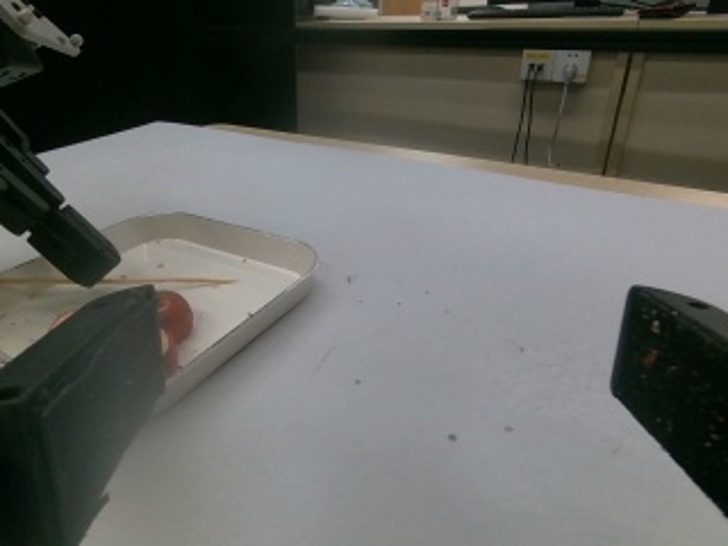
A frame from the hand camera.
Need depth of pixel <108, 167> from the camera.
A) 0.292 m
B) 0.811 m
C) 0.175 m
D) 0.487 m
D
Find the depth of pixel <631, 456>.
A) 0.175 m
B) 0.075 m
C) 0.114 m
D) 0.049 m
A
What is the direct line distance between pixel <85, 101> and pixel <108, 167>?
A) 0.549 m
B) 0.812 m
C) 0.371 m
B
